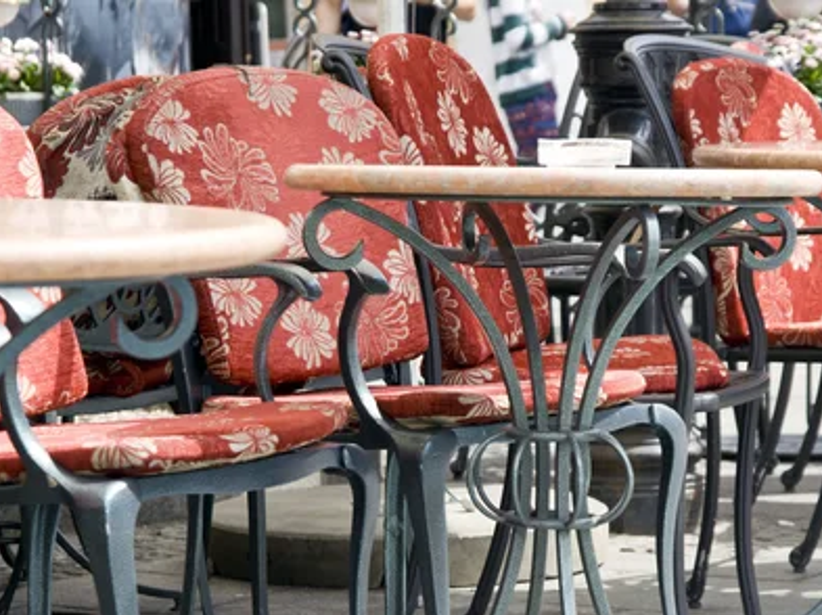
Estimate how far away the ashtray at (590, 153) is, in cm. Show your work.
Opposite edges: (536, 153), (632, 153)
True size ≈ 13.6 cm
Size in pixels = 632 - 536 = 96 px
Focal length ≈ 4290 px
Depth = focal length · true size / size in pixels = 4290 · 13.6 / 96 = 607.8 cm
